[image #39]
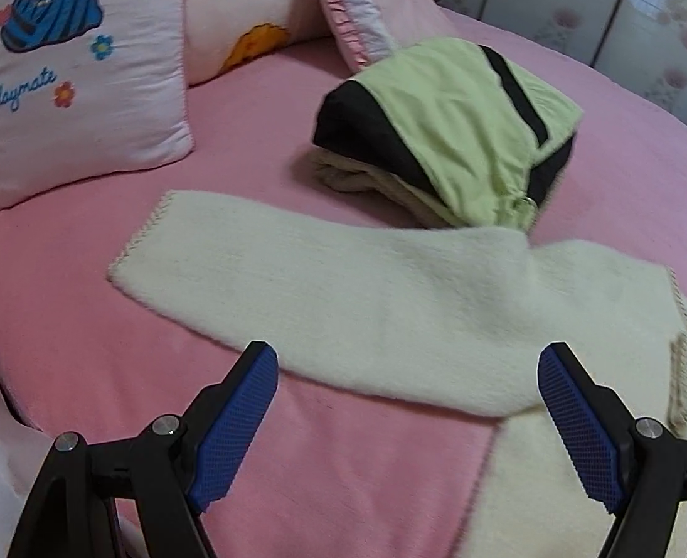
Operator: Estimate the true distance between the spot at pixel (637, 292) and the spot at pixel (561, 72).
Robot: Just about 99.2 centimetres.
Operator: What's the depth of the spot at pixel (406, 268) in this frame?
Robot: That's 36.0 centimetres.
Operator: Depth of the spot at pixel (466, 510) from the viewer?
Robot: 23.8 centimetres from the camera.
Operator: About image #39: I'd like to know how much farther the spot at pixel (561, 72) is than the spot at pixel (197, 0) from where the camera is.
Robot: The spot at pixel (561, 72) sits 51.5 centimetres further back.
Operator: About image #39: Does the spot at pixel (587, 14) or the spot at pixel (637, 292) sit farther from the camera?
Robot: The spot at pixel (587, 14) is the more distant one.
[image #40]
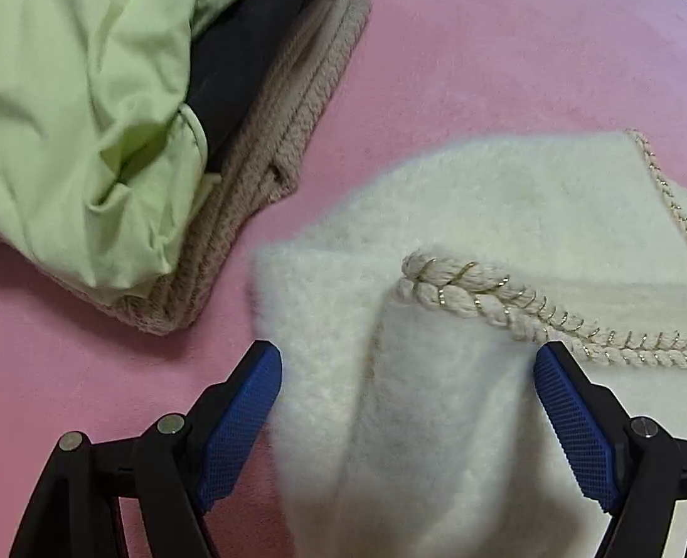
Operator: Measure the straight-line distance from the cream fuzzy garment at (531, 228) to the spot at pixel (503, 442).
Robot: I'd say 9.4 centimetres.
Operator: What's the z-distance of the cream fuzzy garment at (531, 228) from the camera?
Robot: Somewhere near 15.5 centimetres.
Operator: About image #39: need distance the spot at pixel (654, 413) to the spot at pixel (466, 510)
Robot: roughly 22.1 centimetres
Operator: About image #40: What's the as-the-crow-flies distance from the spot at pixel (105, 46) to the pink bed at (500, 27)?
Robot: About 32.5 centimetres apart.
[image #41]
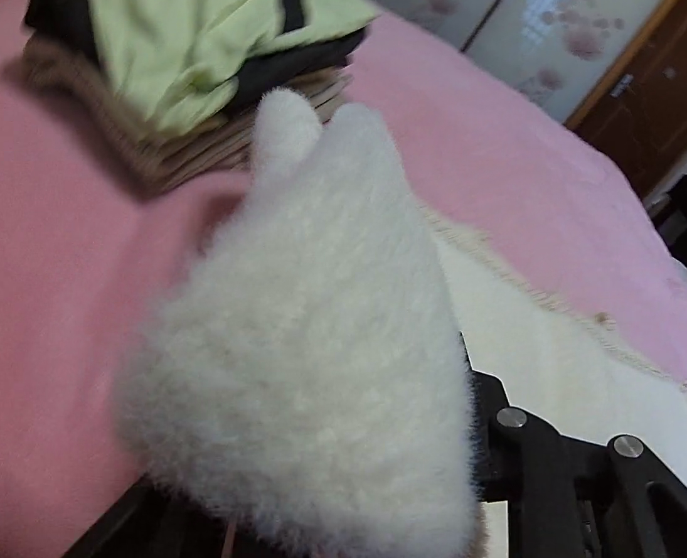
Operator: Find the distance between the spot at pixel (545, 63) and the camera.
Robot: I'd say 160.9 centimetres.
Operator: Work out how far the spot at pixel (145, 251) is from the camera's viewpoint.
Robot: 22.8 centimetres from the camera.
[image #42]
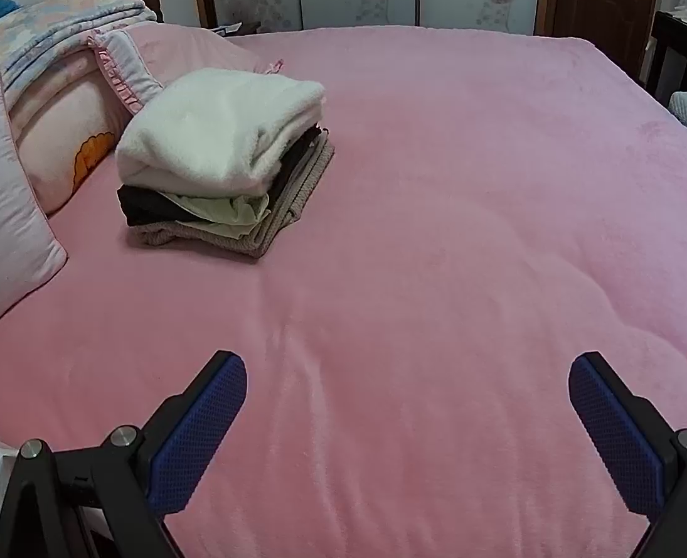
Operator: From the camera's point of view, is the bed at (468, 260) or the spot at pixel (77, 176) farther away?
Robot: The spot at pixel (77, 176) is further away.
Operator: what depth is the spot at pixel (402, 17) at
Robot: Close to 193.9 centimetres.
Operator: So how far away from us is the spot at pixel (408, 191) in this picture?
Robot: Looks like 65.3 centimetres.
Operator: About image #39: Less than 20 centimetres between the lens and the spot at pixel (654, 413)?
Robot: nope
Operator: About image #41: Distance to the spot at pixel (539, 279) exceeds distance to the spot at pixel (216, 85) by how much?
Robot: About 15.7 centimetres.
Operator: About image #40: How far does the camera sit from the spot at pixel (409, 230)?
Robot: 14.4 centimetres.
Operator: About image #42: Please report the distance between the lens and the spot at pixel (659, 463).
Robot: Somewhere near 6.3 centimetres.
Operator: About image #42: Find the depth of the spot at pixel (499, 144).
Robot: About 72.4 centimetres from the camera.
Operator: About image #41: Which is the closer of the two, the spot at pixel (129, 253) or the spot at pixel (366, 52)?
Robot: Closer: the spot at pixel (129, 253)
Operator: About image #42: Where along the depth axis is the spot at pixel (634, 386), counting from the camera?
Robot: Its depth is about 35.5 centimetres.
